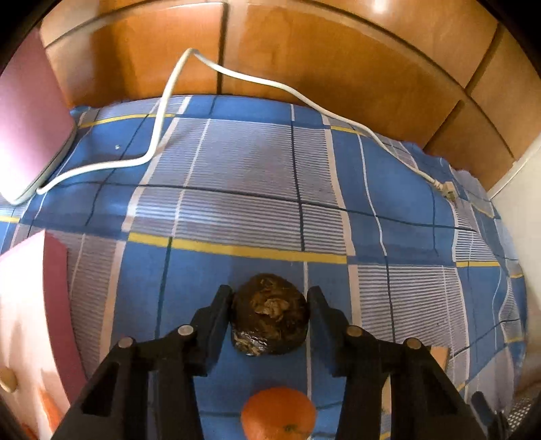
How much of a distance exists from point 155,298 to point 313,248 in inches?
4.56

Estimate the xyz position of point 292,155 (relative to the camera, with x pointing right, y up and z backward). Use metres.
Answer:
(0.024, 0.079, -0.193)

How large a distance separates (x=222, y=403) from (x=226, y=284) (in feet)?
0.255

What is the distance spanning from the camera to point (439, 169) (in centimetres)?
28.4

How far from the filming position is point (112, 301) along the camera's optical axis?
0.103 meters

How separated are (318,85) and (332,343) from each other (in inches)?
11.82

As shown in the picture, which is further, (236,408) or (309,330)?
(309,330)

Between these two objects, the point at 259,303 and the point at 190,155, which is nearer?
the point at 259,303

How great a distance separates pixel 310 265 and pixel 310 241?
0.77 inches

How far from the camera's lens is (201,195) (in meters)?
0.153

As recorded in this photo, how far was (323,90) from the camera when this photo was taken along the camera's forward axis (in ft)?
0.770

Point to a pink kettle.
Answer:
[27,135]

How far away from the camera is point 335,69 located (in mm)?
203

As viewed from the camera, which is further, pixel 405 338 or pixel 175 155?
pixel 175 155

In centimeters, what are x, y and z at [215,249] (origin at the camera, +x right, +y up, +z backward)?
(-3.5, -0.9, -13.6)

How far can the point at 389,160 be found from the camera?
0.652 ft

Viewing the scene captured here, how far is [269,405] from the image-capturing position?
78 millimetres

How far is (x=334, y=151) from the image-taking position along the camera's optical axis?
0.203 metres
